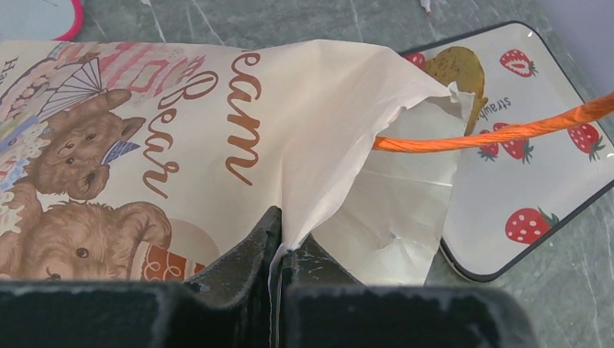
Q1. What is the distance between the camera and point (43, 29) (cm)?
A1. 31.0 cm.

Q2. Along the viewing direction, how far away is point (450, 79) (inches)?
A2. That's 17.2 in.

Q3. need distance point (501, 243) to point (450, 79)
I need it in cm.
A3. ~19.0 cm

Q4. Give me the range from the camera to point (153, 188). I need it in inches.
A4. Maybe 6.7 in.

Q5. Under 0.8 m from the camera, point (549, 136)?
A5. Yep

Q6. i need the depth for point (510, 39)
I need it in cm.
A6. Looks like 57.2 cm.

